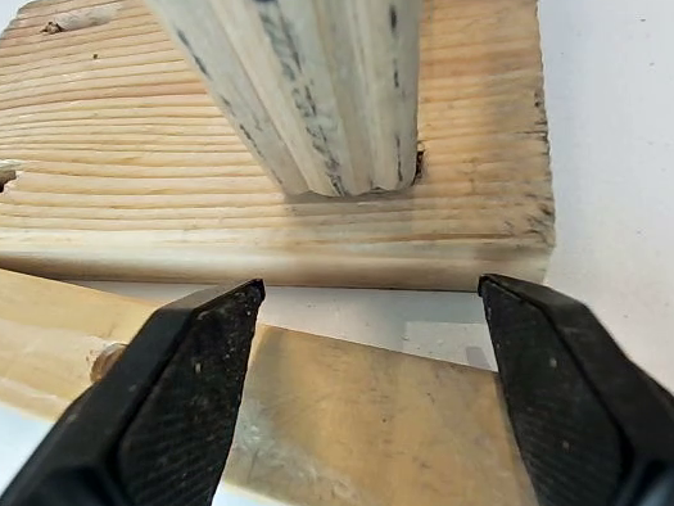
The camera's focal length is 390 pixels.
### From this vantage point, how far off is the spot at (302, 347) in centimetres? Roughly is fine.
11 centimeters.

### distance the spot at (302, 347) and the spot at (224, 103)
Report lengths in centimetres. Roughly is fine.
6 centimeters.

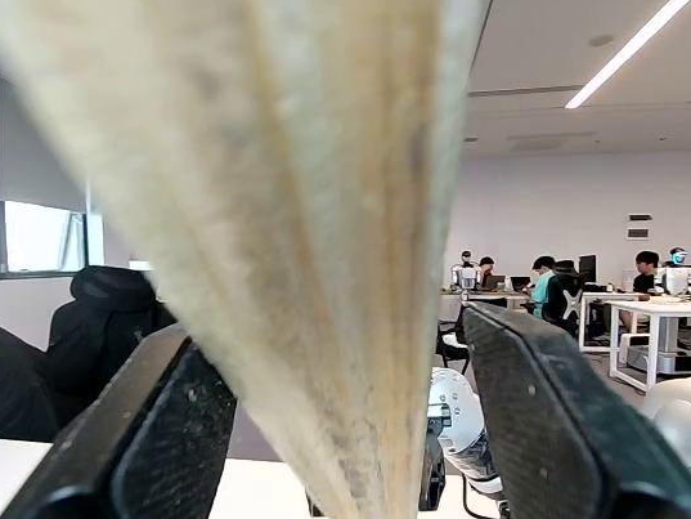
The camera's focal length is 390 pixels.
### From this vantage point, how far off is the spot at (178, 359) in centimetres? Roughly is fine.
7 centimeters.

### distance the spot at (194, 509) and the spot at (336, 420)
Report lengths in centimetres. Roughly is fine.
3 centimeters.

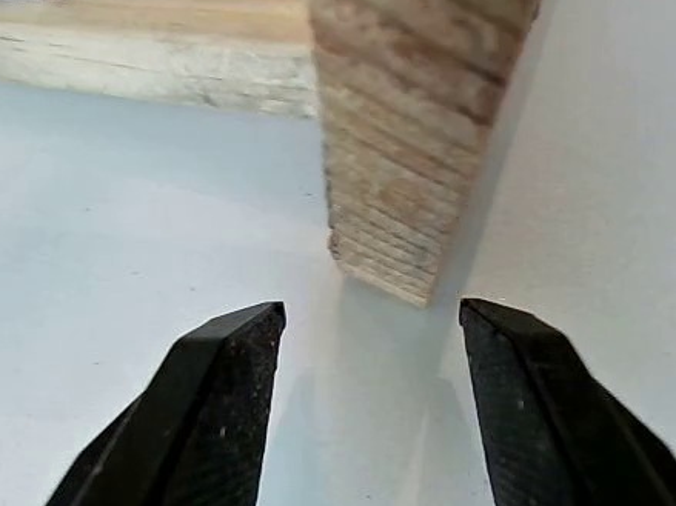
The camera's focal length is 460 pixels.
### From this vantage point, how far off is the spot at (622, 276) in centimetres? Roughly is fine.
12 centimeters.

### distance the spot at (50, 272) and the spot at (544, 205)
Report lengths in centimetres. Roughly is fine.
14 centimeters.

